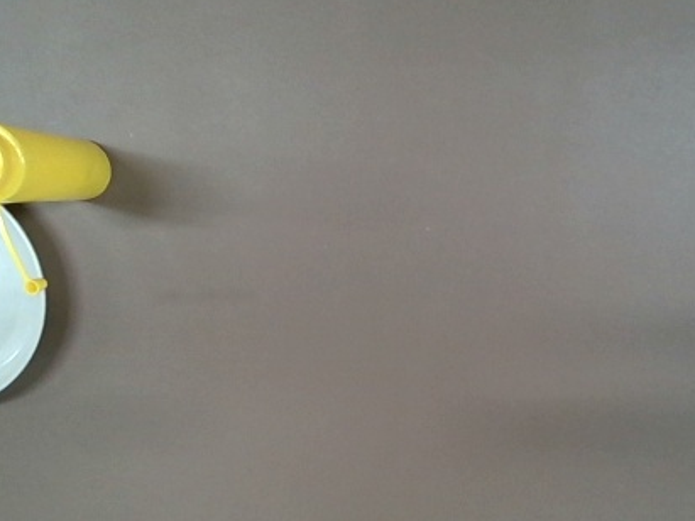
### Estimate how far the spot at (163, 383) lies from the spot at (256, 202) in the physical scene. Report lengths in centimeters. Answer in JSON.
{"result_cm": 17.3}

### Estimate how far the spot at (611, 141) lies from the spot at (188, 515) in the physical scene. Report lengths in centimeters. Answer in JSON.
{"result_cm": 47.7}

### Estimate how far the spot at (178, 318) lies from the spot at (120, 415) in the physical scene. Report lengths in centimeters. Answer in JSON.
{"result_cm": 10.1}

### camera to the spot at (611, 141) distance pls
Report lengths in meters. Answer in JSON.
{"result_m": 0.515}

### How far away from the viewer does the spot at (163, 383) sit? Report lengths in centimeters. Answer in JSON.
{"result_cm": 55.5}

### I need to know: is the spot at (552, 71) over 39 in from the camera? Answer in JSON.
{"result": false}

